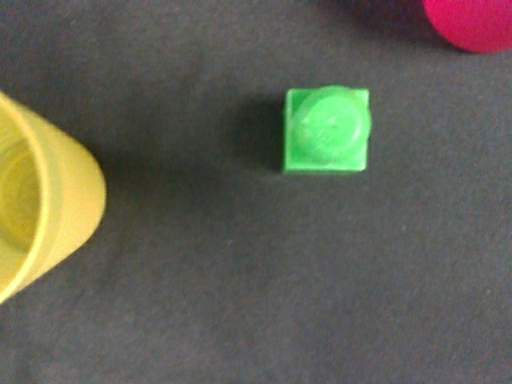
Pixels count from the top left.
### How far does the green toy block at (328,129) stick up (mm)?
58 mm

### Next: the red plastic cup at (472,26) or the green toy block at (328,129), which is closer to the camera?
The green toy block

